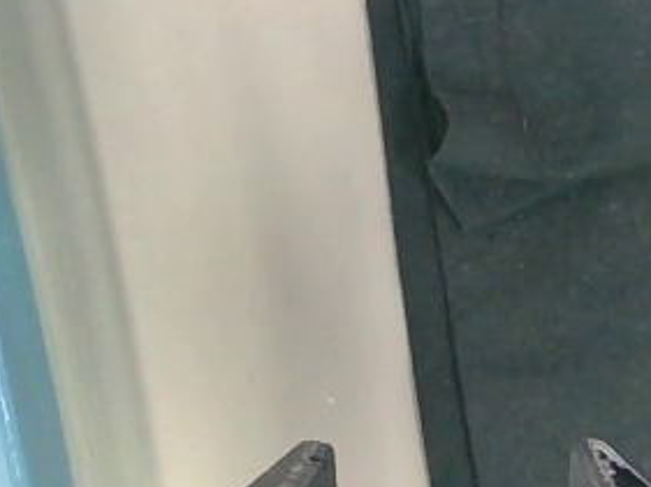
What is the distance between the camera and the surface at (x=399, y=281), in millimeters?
244 millimeters.
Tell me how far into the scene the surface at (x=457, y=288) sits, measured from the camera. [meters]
0.240 meters.
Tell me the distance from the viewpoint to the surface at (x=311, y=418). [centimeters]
25.0 centimeters.
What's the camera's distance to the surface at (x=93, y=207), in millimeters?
265 millimeters.
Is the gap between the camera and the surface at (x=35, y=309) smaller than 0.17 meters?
No.
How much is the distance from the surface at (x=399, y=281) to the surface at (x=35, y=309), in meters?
0.105 meters.
